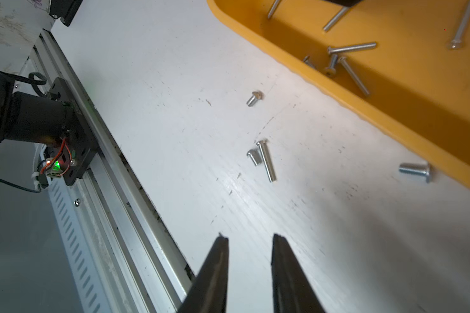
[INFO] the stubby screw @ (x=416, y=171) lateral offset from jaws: 10cm right.
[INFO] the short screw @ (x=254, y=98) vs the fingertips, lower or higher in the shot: Higher.
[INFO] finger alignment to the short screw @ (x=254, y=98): 1cm right and 2cm up.
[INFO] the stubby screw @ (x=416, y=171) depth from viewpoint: 13cm.
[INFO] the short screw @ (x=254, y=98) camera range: 19cm.
